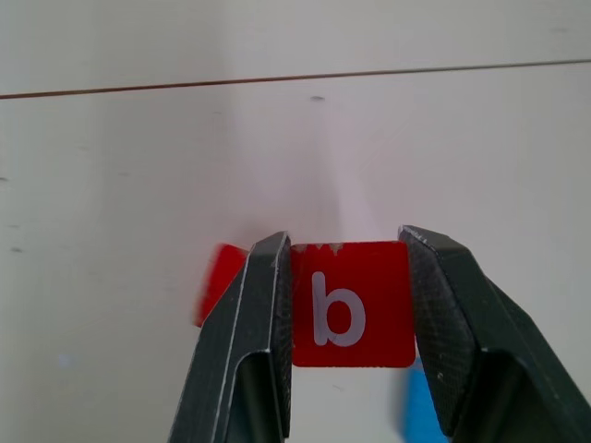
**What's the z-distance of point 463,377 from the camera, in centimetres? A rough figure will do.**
Around 6 cm

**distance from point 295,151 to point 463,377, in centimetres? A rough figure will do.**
Around 10 cm

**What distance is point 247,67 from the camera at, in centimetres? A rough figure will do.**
Around 14 cm

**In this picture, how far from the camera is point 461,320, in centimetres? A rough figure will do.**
Around 6 cm

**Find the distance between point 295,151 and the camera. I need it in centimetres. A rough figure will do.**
Around 14 cm

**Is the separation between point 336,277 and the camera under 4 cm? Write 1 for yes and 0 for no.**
0

